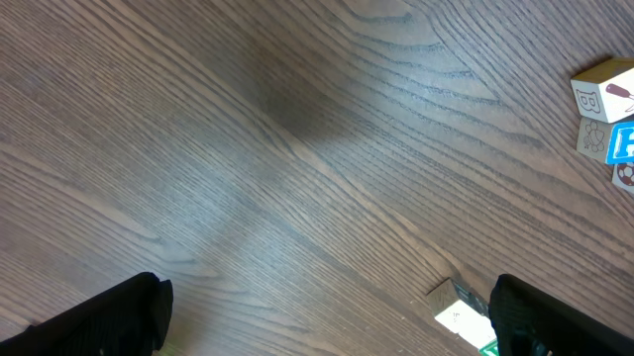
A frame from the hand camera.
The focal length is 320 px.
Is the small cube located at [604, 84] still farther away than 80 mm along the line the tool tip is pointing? Yes
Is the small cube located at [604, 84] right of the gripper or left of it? Right
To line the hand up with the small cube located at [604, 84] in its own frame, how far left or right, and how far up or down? 186 mm right / 36 mm up
